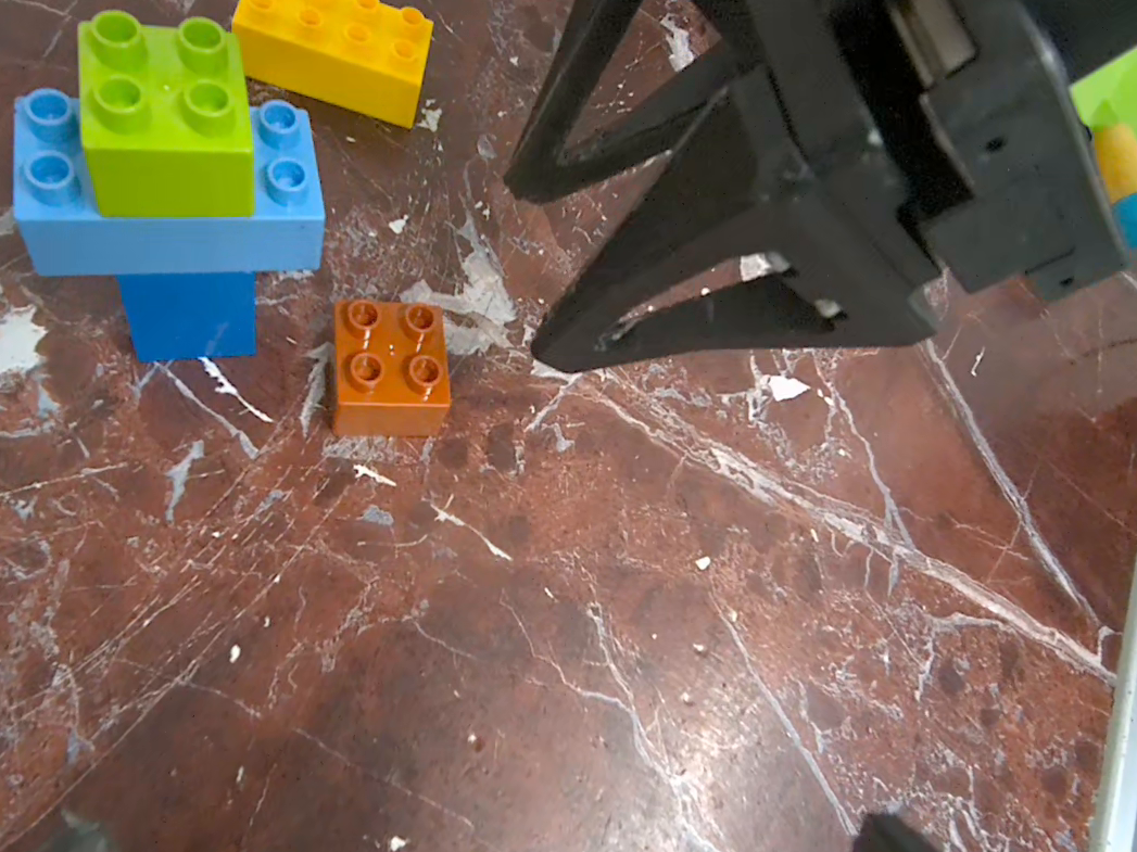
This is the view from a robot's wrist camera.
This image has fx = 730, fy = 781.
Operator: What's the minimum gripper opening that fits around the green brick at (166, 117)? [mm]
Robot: about 31 mm
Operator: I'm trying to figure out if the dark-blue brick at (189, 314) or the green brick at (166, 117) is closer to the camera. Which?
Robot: the green brick
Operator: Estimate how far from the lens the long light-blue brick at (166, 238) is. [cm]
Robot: about 16.5 cm
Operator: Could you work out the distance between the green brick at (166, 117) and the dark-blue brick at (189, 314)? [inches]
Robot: about 2.3 in
